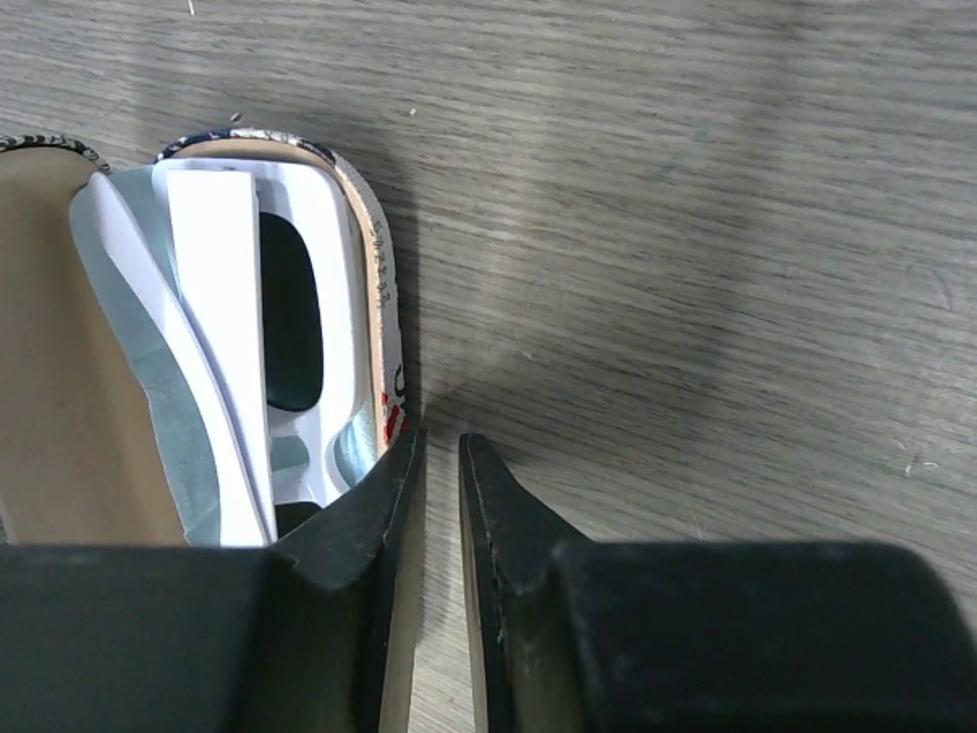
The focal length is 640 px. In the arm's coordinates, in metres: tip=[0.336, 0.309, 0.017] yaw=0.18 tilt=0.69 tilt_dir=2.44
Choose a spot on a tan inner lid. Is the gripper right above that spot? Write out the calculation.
Tan inner lid: at (47, 389)
Where the gripper would land: (450, 439)
Error right in the picture ≈ -0.062 m
Error up in the picture ≈ 0.021 m
Picture right, in the arm's axes = (cos(yaw), sin(yaw)) = (cos(0.18), sin(0.18)) = (0.984, 0.179)
Picture up, in the arm's axes = (-sin(yaw), cos(yaw)) = (-0.179, 0.984)
Move = error right × picture right + error up × picture up = -0.062 × (0.984, 0.179) + 0.021 × (-0.179, 0.984) = (-0.065, 0.010) m
Goal = tip + move = (0.336, 0.309) + (-0.065, 0.010) = (0.271, 0.319) m
Distance to move = √((-0.065)² + 0.010²) = 0.066 m
Lined up (within 0.02 m)? 0.066 ≥ 0.02, so no
